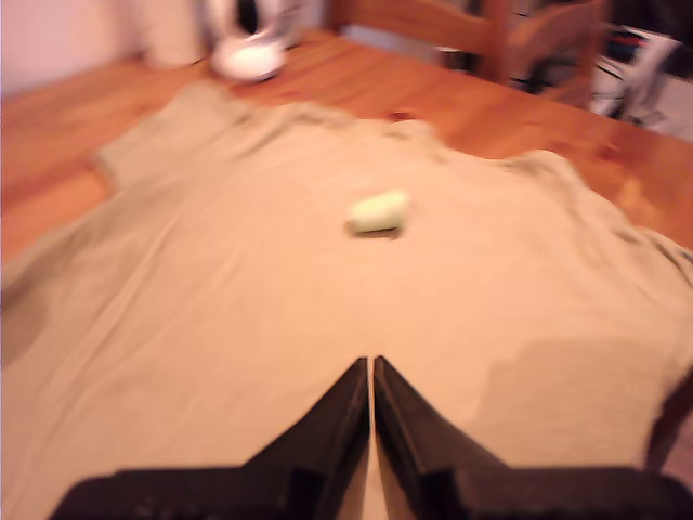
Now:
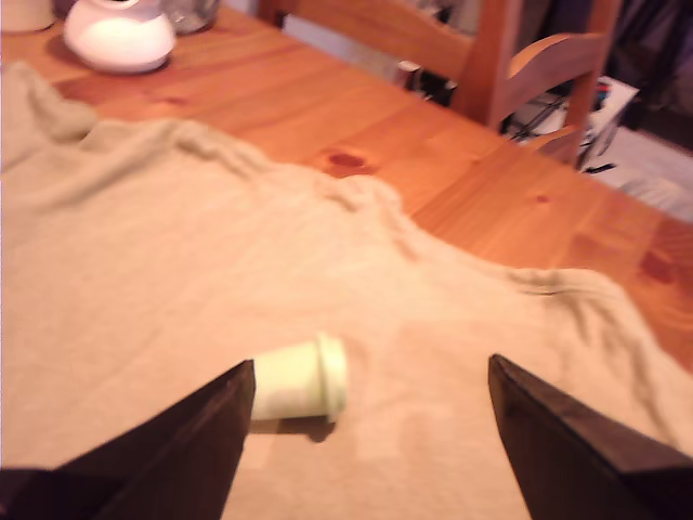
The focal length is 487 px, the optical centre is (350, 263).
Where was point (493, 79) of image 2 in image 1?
[500, 48]
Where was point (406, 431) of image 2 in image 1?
[438, 233]
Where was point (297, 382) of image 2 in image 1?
[382, 207]
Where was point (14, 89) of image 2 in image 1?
[205, 97]
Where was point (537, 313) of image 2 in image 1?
[516, 180]
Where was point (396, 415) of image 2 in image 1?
[433, 227]
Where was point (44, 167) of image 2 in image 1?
[233, 136]
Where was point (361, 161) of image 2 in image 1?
[408, 115]
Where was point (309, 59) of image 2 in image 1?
[367, 54]
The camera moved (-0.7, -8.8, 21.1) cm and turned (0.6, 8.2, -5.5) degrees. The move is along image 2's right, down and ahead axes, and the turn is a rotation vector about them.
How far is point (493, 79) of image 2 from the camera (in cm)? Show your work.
Match in image 1: (500, 48)
Lens distortion: small
Without the rotation = (500, 48) rotated by (-0.6, -8.2, 5.5) degrees = (445, 73)
Shift in x = 445 − 493 = -48 px
Pixels from centre = 445 − 350 = 95 px
Depth = (focal length × move right − pixels from centre × move ahead) / shift = (487 × (-0.7) − 95 × 21.1) / (-48) = (-340.9 − 2004.5) / (-48) = -2345.4 / (-48) = 48.9 cm
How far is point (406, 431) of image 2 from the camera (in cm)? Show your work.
Match in image 1: (438, 233)
Lens distortion: small
Without the rotation = (438, 233) rotated by (-0.6, -8.2, 5.5) degrees = (370, 244)
Shift in y = 244 − 431 = -187 px
Pixels from centre = 244 − 263 = -19 px
Depth = (focal length × move down − pixels from centre × move ahead) / shift = (487 × (-8.8) − (-19) × 21.1) / (-187) = (-4285.6 − (-400.9)) / (-187) = -3884.7 / (-187) = 20.8 cm
